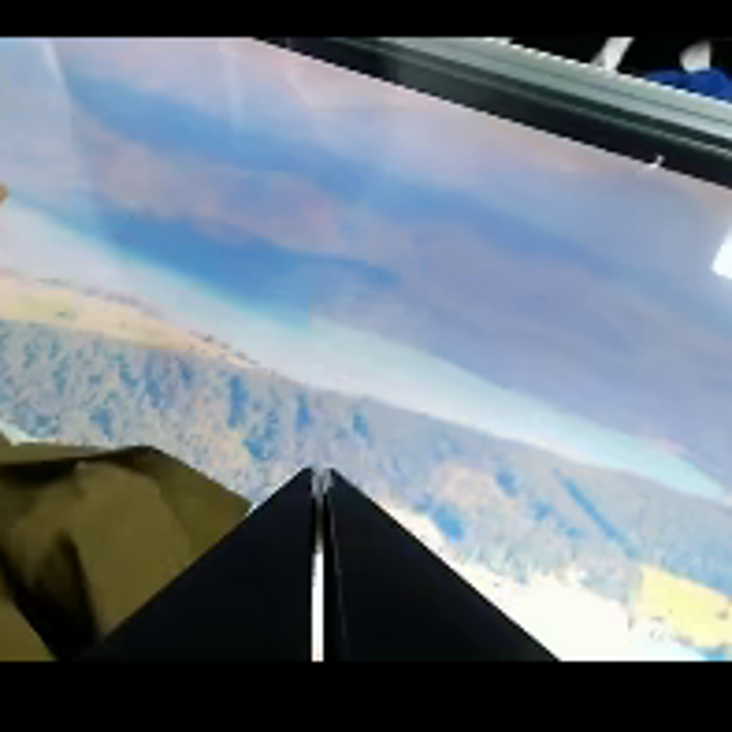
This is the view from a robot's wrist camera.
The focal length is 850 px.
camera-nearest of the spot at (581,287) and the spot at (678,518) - the spot at (678,518)
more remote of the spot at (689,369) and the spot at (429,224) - the spot at (429,224)
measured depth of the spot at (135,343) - 0.704 m
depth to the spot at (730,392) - 0.669 m
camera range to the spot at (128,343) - 0.704 m
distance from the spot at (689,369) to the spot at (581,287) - 0.115 m
